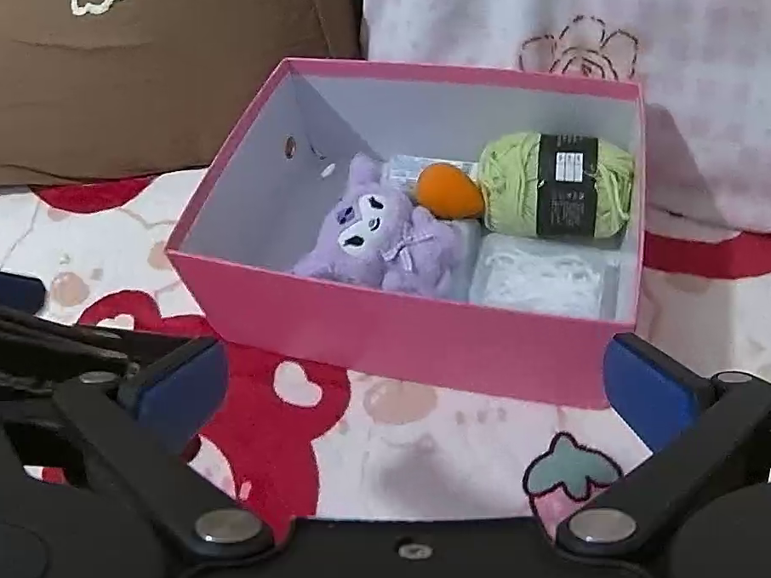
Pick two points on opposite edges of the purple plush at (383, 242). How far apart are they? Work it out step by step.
Actual size ≈ 9.7 cm
Edge pixels: (329, 213), (450, 279)
Size in the image = √((450 - 329)² + (279 - 213)²) = 138 px
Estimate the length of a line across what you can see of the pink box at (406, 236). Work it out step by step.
Actual size ≈ 23.0 cm
Edge pixels: (391, 377), (426, 65)
Size in the image = √((426 - 391)² + (377 - 65)²) = 314 px
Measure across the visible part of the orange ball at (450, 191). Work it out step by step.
Actual size ≈ 4.7 cm
Edge pixels: (415, 191), (480, 191)
Size in the image = 480 - 415 = 65 px
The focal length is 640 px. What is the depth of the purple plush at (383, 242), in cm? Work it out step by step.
Distance = focal length · actual size / size in the image = 640 · 9.7 / 138 = 45.0 cm
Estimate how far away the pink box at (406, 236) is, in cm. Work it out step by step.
Distance = focal length · actual size / size in the image = 640 · 23.0 / 314 = 46.9 cm
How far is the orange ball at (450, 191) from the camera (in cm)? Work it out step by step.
Distance = focal length · actual size / size in the image = 640 · 4.7 / 65 = 46.3 cm
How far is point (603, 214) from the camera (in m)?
0.429
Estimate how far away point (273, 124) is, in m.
0.498
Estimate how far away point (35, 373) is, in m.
0.128
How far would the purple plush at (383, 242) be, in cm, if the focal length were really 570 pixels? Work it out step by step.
Distance = focal length · actual size / size in the image = 570 · 9.7 / 138 = 40.1 cm
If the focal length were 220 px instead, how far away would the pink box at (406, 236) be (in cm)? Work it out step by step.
Distance = focal length · actual size / size in the image = 220 · 23.0 / 314 = 16.1 cm
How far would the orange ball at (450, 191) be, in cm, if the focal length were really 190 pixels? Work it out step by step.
Distance = focal length · actual size / size in the image = 190 · 4.7 / 65 = 13.7 cm
